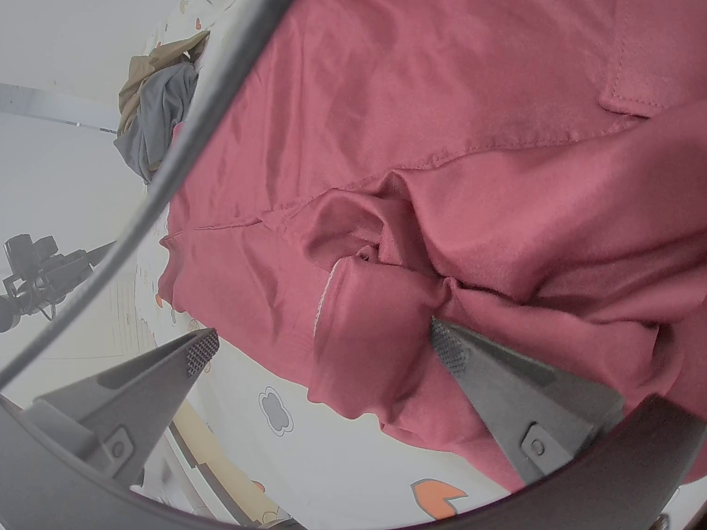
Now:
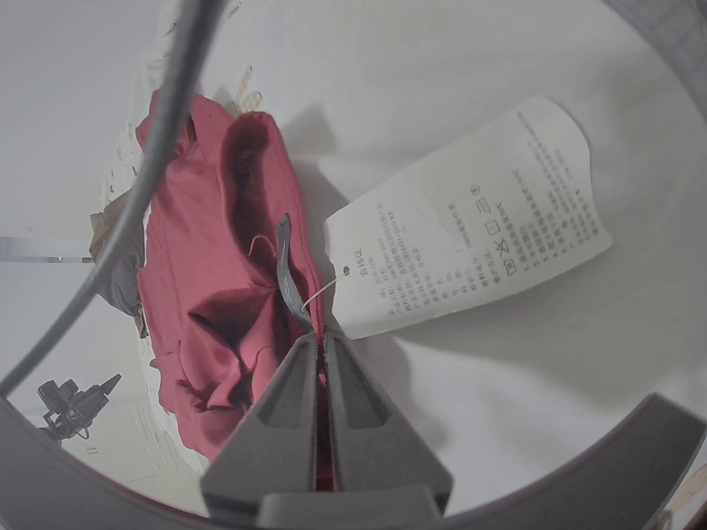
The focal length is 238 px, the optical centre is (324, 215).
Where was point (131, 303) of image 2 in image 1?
[153, 165]
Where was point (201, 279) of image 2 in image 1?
[440, 75]
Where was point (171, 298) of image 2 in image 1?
[259, 138]
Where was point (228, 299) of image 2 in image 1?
moved
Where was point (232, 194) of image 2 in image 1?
moved
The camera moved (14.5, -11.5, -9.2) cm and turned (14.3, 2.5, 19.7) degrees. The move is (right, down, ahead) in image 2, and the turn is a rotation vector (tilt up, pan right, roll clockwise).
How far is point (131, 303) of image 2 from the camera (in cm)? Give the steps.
Same point in image 1: (153, 165)
Lens distortion: too large to triangulate
Estimated depth: about 58.3 cm
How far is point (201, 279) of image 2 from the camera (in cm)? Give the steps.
Same point in image 1: (440, 75)
Lens distortion: too large to triangulate
Estimated depth: about 20.5 cm
